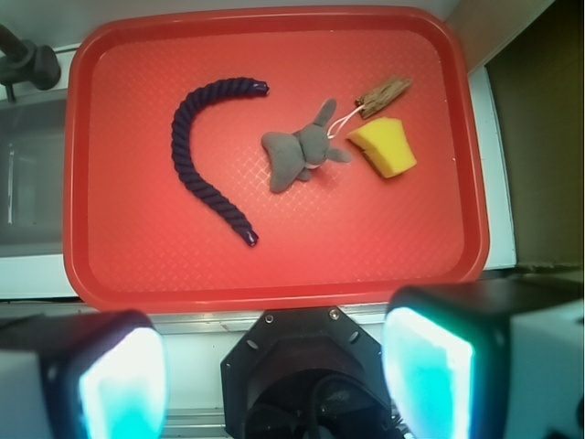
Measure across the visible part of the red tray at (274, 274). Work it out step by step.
True size ≈ 40.9 cm
Edges: (66, 168), (477, 149)
Apparent size = √((477 − 66)² + (168 − 149)²) = 411 px
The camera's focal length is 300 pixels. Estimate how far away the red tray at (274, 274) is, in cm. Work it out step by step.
Distance = focal length × true size ÷ apparent size = 300 × 40.9 ÷ 411 = 29.9 cm
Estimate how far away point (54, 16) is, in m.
0.286
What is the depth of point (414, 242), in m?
0.296
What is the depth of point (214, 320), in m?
0.294
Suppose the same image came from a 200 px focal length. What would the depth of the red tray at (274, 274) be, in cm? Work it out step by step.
Distance = focal length × true size ÷ apparent size = 200 × 40.9 ÷ 411 = 19.9 cm
